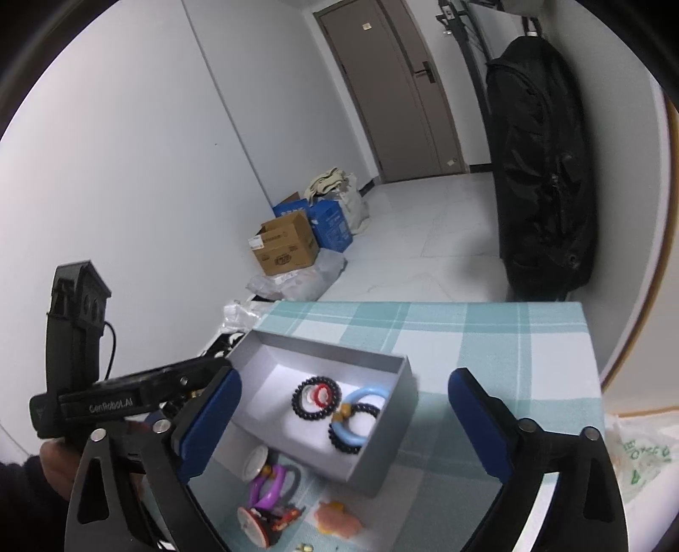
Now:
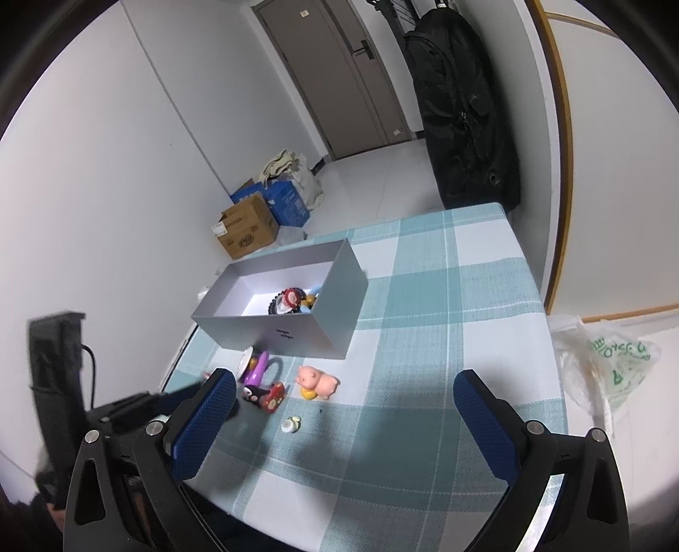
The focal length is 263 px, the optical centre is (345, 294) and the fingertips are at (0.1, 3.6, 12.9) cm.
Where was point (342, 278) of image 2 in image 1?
[393, 418]
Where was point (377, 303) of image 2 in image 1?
[427, 432]
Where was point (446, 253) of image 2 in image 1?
[518, 374]
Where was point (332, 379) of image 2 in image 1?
[355, 521]
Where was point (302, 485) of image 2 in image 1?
out of view
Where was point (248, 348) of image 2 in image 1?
[261, 446]
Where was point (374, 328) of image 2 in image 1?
[417, 467]
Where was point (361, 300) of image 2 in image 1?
[407, 423]
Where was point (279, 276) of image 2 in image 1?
[311, 362]
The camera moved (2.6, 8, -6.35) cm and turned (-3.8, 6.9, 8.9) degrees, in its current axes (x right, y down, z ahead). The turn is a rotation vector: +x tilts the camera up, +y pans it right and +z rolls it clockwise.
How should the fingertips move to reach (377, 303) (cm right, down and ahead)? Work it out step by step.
In image 1: (427, 432)
Lens distortion: too large to triangulate
Estimated depth ≈ 25.9 cm
Right of the camera = (x - centre x) · depth / focal length = (377 - 345) · 25.9 / 263 = 3.2 cm
Down from the camera = (y - centre y) · depth / focal length = (303 - 294) · 25.9 / 263 = 0.9 cm
From the fingertips = (right, down, depth) - fingertips = (3.2, 0.9, 25.9) - (0.1, 3.6, 12.9) = (3.1, -2.7, 13.0) cm
Between the fingers? no
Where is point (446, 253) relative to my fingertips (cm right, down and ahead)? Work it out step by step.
In image 1: (518, 374)
Lens distortion: too large to triangulate
Estimated depth ≈ 26.9 cm
Right of the camera ≈ 11.0 cm
Down from the camera ≈ -4.5 cm
From the fingertips = (right, down, depth) - fingertips = (11.0, -4.5, 26.9) - (0.1, 3.6, 12.9) = (10.9, -8.1, 14.0) cm
Between the fingers? no
